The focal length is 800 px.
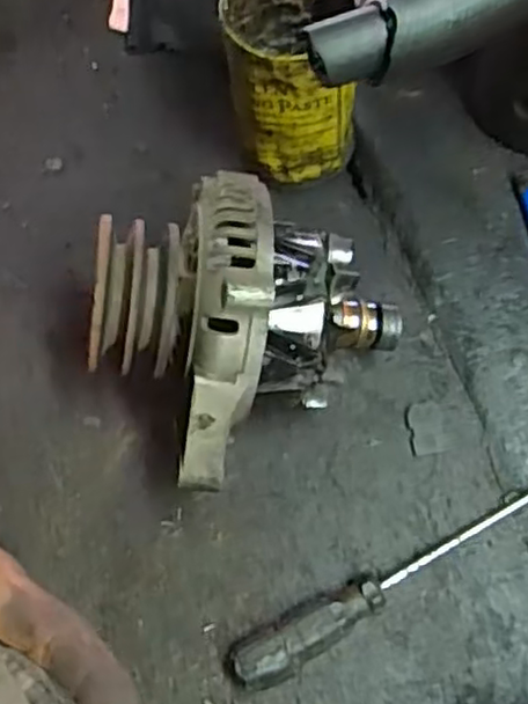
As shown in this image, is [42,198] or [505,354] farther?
[42,198]

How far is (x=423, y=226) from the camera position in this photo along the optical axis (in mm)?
506

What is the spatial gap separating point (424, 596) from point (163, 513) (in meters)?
0.149

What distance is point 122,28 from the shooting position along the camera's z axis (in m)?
0.597

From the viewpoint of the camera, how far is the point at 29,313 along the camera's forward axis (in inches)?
19.90

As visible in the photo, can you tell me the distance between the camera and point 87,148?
0.554 m

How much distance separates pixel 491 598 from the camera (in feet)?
1.346

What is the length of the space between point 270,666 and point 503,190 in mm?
320

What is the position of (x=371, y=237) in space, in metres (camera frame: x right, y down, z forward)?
(0.069, -0.072, 0.510)

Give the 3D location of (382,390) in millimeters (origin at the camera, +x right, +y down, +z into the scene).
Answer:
(69, 23, 462)

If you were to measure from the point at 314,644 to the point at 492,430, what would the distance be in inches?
6.11

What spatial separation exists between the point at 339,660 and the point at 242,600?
0.060 metres

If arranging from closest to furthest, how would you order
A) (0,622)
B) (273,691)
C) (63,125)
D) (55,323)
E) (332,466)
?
(0,622), (273,691), (332,466), (55,323), (63,125)

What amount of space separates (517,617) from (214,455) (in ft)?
0.592

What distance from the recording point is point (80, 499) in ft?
1.486

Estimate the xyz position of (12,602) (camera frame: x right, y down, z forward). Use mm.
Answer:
(-89, 89, 280)

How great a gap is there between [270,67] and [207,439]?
0.203m

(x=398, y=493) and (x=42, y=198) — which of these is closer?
(x=398, y=493)

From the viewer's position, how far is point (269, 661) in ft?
1.264

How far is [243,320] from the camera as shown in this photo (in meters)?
0.358

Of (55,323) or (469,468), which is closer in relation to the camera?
(469,468)

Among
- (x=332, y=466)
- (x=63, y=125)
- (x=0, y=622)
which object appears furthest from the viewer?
(x=63, y=125)

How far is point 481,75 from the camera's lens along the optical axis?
55.8 cm
